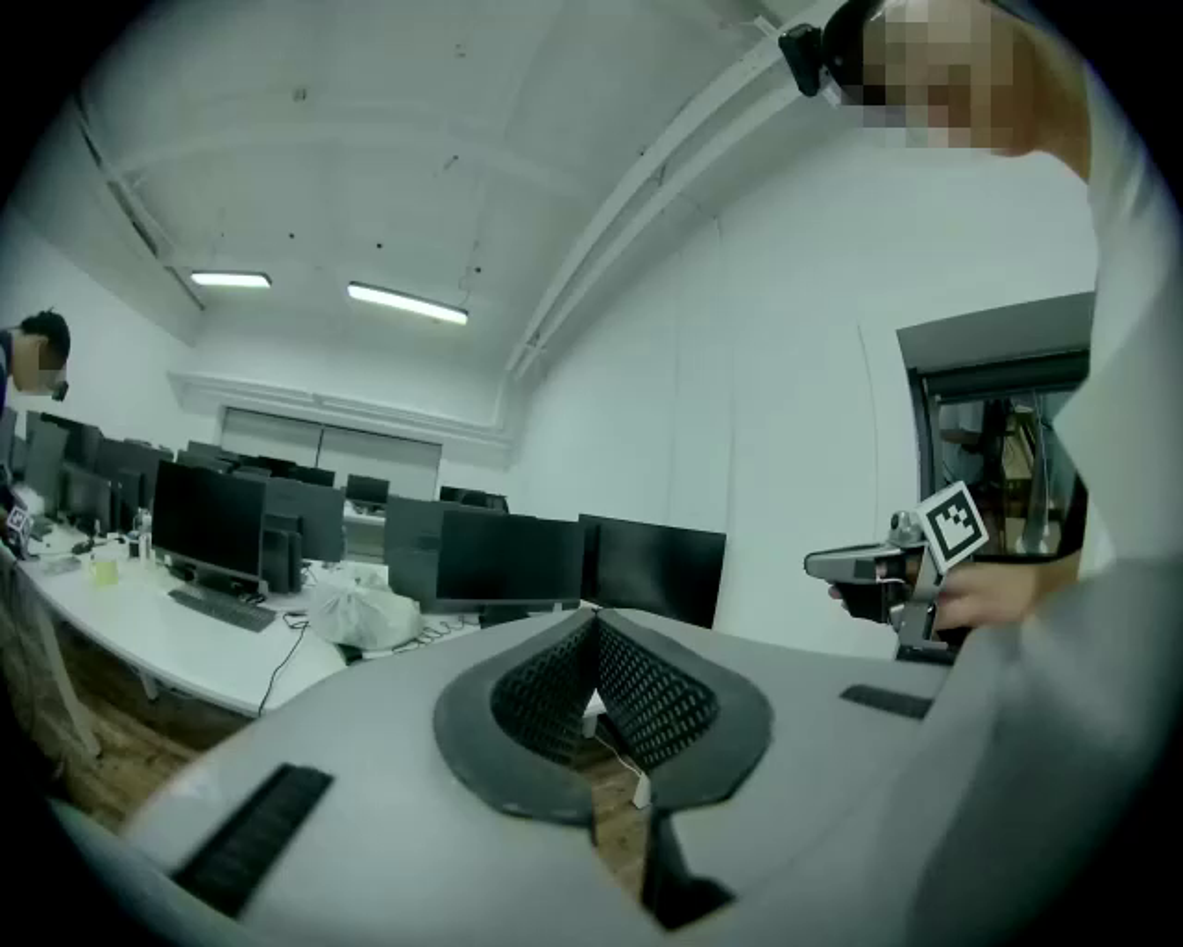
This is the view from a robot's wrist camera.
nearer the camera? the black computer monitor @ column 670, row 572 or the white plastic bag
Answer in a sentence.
Between the black computer monitor @ column 670, row 572 and the white plastic bag, the one more in the foreground is the white plastic bag.

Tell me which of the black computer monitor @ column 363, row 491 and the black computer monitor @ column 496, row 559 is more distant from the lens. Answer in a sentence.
Given the black computer monitor @ column 363, row 491 and the black computer monitor @ column 496, row 559, the farther one from the lens is the black computer monitor @ column 363, row 491.

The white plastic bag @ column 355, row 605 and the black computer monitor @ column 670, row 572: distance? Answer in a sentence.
The segment joining the white plastic bag @ column 355, row 605 and the black computer monitor @ column 670, row 572 has a length of 101 cm.

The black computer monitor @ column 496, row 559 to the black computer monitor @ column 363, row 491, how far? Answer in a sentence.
The actual distance between the black computer monitor @ column 496, row 559 and the black computer monitor @ column 363, row 491 is close to 316 cm.

